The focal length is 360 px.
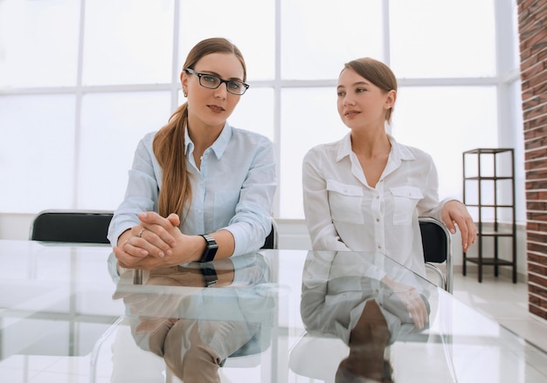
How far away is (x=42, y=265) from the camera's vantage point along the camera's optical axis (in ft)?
2.82

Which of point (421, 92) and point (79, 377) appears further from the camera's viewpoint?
point (421, 92)

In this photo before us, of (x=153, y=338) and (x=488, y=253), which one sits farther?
(x=488, y=253)

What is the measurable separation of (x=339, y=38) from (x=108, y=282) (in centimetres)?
464

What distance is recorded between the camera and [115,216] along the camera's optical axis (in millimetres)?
1148

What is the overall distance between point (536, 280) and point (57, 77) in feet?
19.8

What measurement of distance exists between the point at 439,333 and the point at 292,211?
4275 millimetres

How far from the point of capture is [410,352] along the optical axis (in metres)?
0.35

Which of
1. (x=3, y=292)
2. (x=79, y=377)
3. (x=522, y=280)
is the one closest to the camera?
(x=79, y=377)

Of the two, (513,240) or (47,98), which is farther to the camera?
(47,98)

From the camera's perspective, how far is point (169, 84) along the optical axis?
4.87 meters

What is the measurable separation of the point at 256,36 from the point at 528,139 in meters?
3.40

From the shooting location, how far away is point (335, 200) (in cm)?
153

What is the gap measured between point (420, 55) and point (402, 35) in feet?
1.15

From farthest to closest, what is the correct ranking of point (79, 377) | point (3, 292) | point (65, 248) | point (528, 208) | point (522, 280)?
point (522, 280) > point (528, 208) > point (65, 248) > point (3, 292) > point (79, 377)

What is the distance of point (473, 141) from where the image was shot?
452 centimetres

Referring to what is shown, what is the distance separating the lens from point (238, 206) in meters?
1.27

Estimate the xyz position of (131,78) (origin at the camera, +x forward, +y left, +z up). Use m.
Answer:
(4.95, 1.97, 1.56)

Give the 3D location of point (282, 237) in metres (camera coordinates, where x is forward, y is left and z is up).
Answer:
(4.35, -0.11, -0.56)

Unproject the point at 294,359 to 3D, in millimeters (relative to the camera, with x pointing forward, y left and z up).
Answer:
(337, -20, -159)

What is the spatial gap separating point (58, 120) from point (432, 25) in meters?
5.19

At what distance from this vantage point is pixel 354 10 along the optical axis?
464 centimetres

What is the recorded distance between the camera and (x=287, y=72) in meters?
4.70
